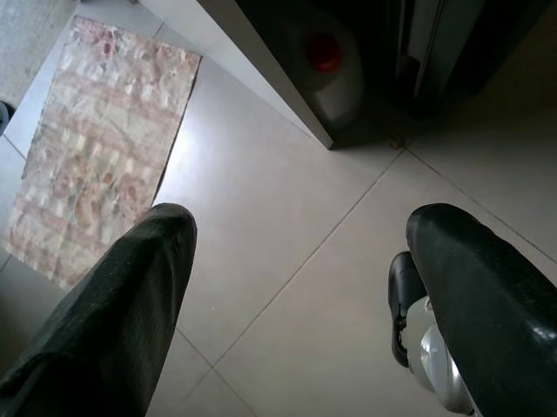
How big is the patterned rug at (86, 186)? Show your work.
Physical span ≈ 62.8 cm
Endpoints: (54, 281), (139, 37)
Span in the image = √((139 - 54)² + (281 - 37)²) = 258 px
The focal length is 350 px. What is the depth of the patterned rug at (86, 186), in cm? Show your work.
Distance = focal length · physical span / span in the image = 350 · 62.8 / 258 = 85.2 cm
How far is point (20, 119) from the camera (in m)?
0.916
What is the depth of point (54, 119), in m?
0.880
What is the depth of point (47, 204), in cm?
87.9
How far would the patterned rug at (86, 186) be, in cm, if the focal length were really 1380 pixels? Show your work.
Distance = focal length · physical span / span in the image = 1380 · 62.8 / 258 = 335.9 cm
